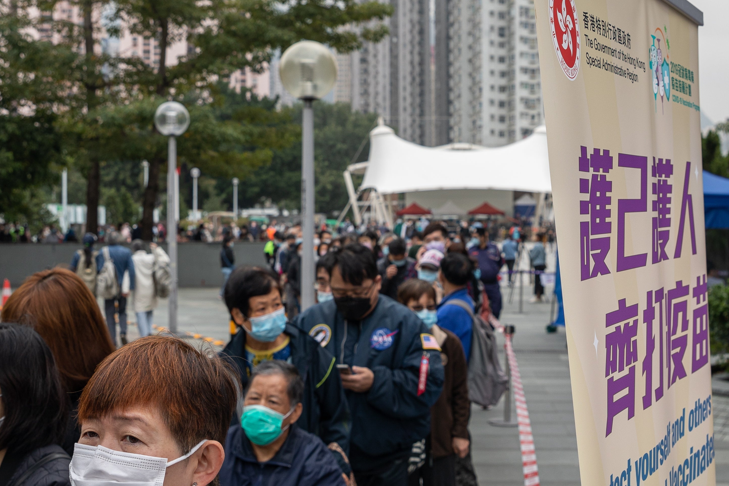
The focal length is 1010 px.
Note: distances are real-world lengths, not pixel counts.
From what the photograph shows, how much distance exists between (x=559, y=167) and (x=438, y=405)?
15.2 ft

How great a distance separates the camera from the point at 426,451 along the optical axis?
563cm

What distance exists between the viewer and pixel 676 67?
2121 mm

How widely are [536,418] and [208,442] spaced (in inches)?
375

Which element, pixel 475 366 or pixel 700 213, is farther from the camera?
pixel 475 366

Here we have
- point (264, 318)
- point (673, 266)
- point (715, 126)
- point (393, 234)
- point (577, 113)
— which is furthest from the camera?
point (715, 126)

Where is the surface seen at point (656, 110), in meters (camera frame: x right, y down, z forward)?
(0.58, -0.26, 1.95)

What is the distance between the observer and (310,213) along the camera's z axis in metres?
7.97

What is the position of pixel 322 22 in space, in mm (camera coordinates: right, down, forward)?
(-1048, -5704, 26421)

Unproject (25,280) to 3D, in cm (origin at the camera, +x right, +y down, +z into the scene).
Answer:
(-110, 12, 336)

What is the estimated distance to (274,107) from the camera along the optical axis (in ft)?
186

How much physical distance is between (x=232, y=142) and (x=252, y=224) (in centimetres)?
2162

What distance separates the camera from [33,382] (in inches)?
107

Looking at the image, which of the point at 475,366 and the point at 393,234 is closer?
the point at 475,366

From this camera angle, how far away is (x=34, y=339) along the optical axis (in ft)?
8.99

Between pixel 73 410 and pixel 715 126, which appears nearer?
pixel 73 410

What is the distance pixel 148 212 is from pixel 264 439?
23243mm

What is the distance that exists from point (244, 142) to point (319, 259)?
2115cm

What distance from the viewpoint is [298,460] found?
3573 mm

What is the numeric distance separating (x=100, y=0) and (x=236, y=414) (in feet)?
87.3

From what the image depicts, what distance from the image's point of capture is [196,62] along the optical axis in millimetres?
27181

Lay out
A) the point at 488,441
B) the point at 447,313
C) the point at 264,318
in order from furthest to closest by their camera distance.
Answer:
the point at 488,441 → the point at 447,313 → the point at 264,318

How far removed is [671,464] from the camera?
190 centimetres
